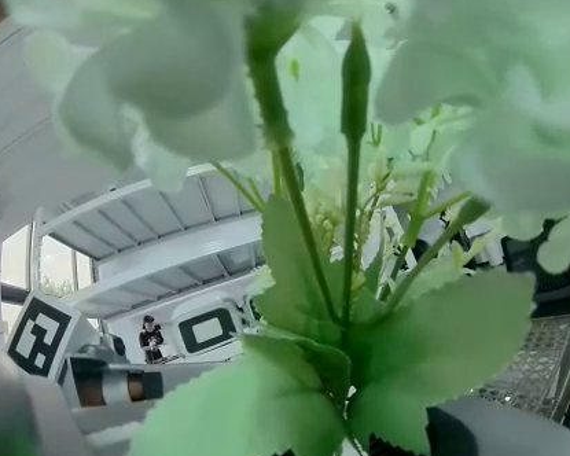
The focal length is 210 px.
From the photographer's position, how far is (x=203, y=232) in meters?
1.543

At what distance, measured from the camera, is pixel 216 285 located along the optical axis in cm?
142.2

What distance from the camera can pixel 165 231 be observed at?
1.498 meters

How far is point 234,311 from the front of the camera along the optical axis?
0.914 meters

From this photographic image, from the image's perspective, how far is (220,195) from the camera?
140.3cm

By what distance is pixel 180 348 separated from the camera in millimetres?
808

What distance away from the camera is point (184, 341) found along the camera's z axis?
82.0cm

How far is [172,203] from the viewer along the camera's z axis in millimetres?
1314

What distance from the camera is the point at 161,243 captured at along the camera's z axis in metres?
1.500

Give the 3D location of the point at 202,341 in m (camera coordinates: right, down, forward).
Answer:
(-0.383, 0.470, 0.833)

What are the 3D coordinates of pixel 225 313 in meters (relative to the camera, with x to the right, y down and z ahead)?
(-0.278, 0.371, 0.900)
